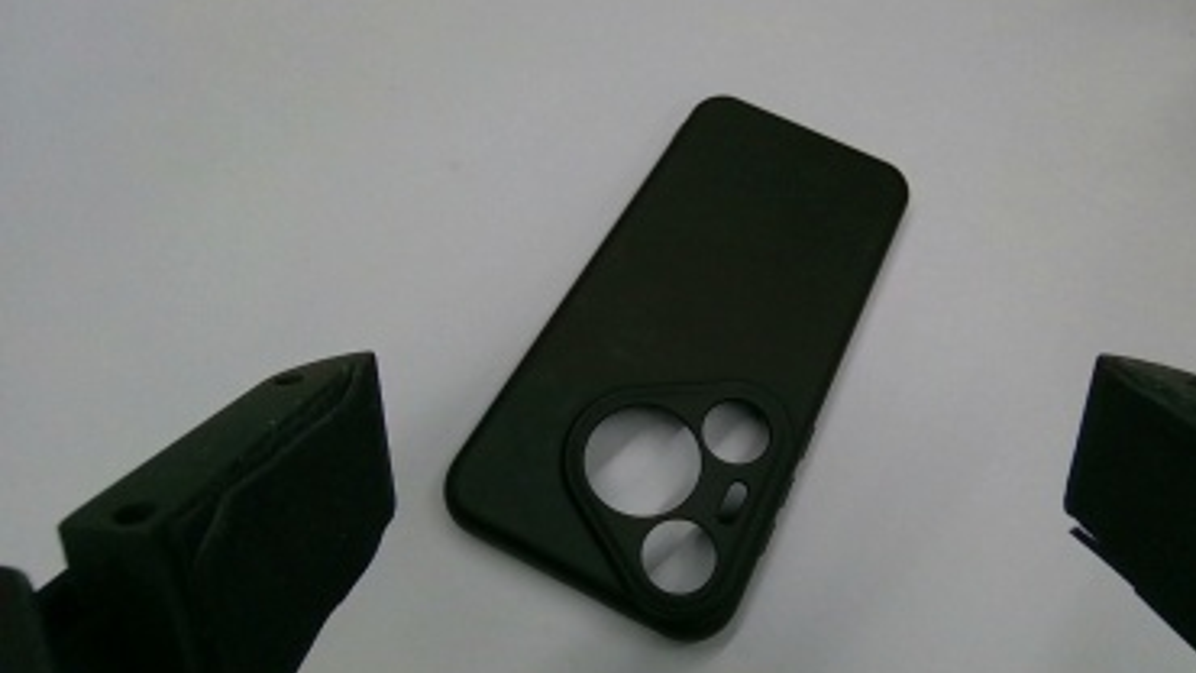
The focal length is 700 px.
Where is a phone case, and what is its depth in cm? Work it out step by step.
Location: (706, 315)
Endpoints: (567, 294), (813, 417)
Size in pixels = √((813 - 567)² + (417 - 294)²) = 275 px
Actual size ≈ 7.5 cm
Depth = focal length × actual size / size in pixels = 700 × 7.5 / 275 = 19.1 cm
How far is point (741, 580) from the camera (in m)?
0.167
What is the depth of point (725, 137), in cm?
22.9
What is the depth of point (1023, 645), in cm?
17.8
